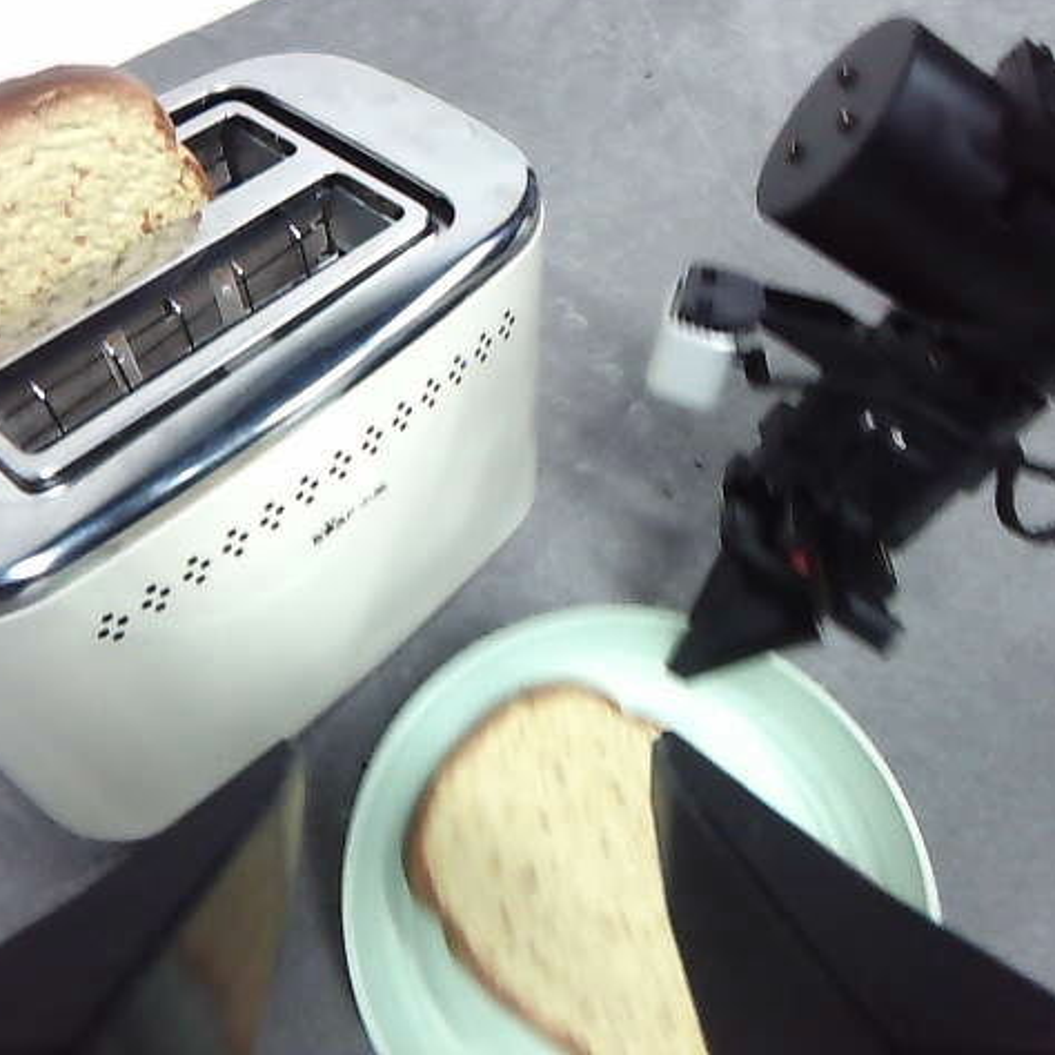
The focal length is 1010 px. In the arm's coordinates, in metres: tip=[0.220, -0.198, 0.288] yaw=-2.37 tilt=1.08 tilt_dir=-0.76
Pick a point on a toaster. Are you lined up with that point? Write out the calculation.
Toaster: pixel (139, 541)
Spot straight below the gripper: below the image
Error right in the image ≈ -0.096 m
Error up in the image ≈ 0.112 m
Image right, in the arm's axes = (cos(yaw), sin(yaw)) = (cos(-2.37), sin(-2.37)) = (-0.717, -0.697)
Image up, in the arm's axes = (-sin(yaw), cos(yaw)) = (0.697, -0.717)
Move = error right * image right + error up * image up = -0.096 * (-0.717, -0.697) + 0.112 * (0.697, -0.717) = (0.147, -0.013) m
Target = tip + move = (0.220, -0.198) + (0.147, -0.013) = (0.367, -0.211) m
Distance to move = sqrt(0.147^2 + (-0.013)^2) = 0.148 m
Lined up (within 0.02 m)? 0.148 >= 0.02, so no
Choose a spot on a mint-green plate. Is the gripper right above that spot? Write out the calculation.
Mint-green plate: pixel (762, 720)
Spot straight below the gripper: below the image
Error right in the image ≈ 0.095 m
Error up in the image ≈ 0.151 m
Image right, in the arm's axes = (cos(yaw), sin(yaw)) = (cos(-2.37), sin(-2.37)) = (-0.717, -0.697)
Image up, in the arm's axes = (-sin(yaw), cos(yaw)) = (0.697, -0.717)
Move = error right * image right + error up * image up = 0.095 * (-0.717, -0.697) + 0.151 * (0.697, -0.717) = (0.037, -0.174) m
Target = tip + move = (0.220, -0.198) + (0.037, -0.174) = (0.257, -0.372) m
Distance to move = sqrt(0.037^2 + (-0.174)^2) = 0.178 m
Lined up (within 0.02 m)? 0.178 >= 0.02, so no
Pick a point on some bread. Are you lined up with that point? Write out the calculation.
Bread: pixel (54, 188)
Spot straight below the gripper: below the image
Error right in the image ≈ -0.133 m
Error up in the image ≈ 0.220 m
Image right, in the arm's axes = (cos(yaw), sin(yaw)) = (cos(-2.37), sin(-2.37)) = (-0.717, -0.697)
Image up, in the arm's axes = (-sin(yaw), cos(yaw)) = (0.697, -0.717)
Move = error right * image right + error up * image up = -0.133 * (-0.717, -0.697) + 0.220 * (0.697, -0.717) = (0.249, -0.065) m
Target = tip + move = (0.220, -0.198) + (0.249, -0.065) = (0.469, -0.263) m
Distance to move = sqrt(0.249^2 + (-0.065)^2) = 0.257 m
Lined up (within 0.02 m)? 0.257 >= 0.02, so no
